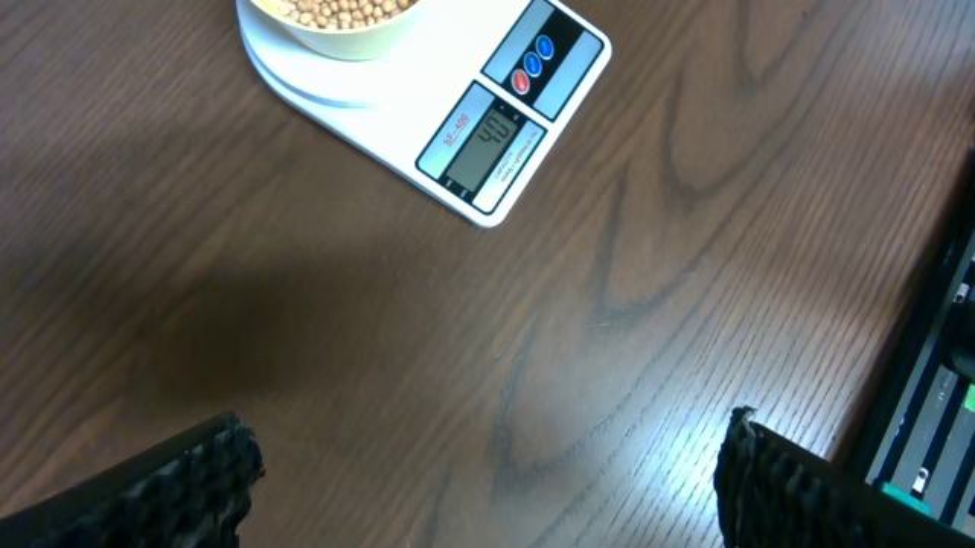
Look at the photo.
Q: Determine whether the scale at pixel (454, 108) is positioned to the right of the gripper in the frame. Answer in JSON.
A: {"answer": false}
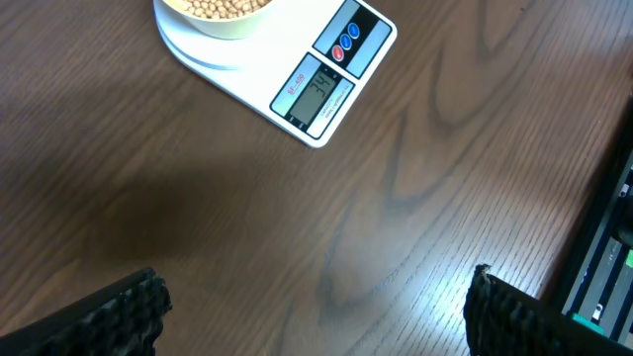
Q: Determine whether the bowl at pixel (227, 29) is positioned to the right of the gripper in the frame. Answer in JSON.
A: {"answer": false}
